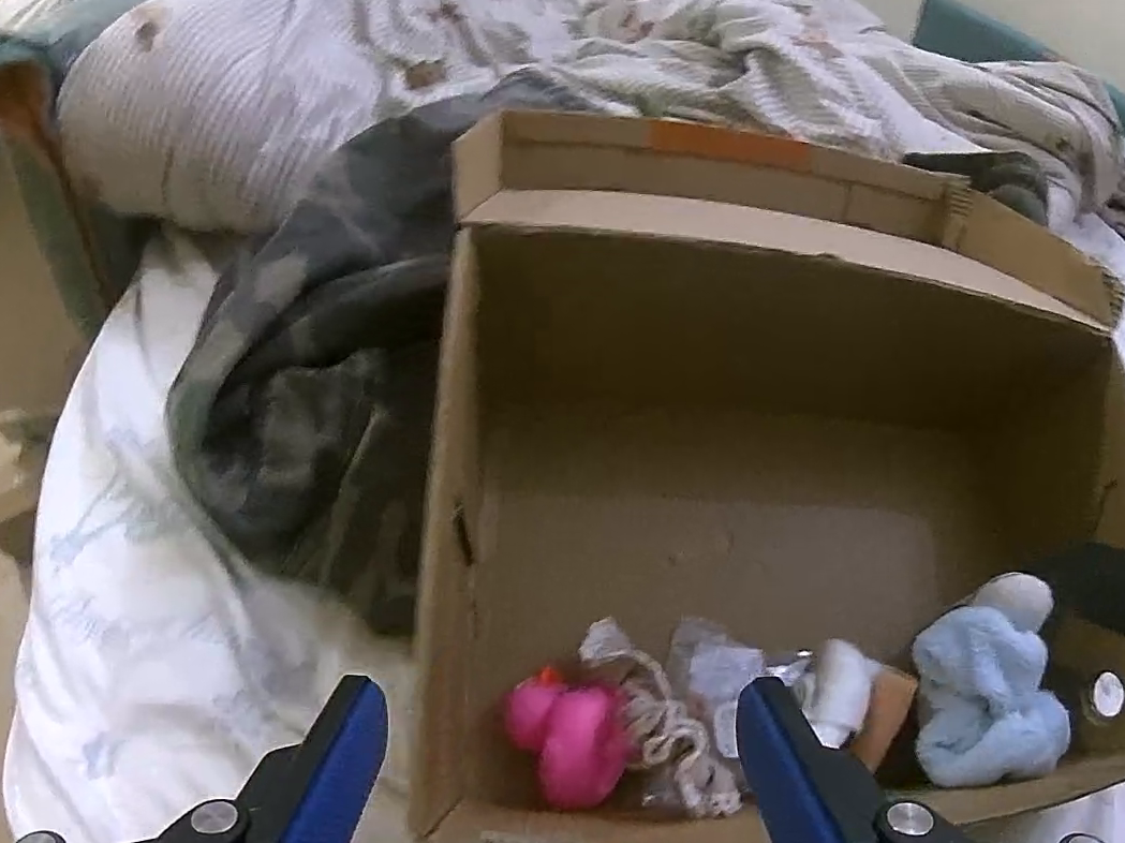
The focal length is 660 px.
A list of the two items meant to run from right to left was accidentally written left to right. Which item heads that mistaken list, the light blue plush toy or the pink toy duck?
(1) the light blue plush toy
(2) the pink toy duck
(2)
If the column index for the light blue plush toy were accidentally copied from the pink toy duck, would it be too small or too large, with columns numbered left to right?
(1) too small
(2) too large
(1)
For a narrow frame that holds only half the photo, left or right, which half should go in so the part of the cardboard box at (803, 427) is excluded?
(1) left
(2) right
(1)
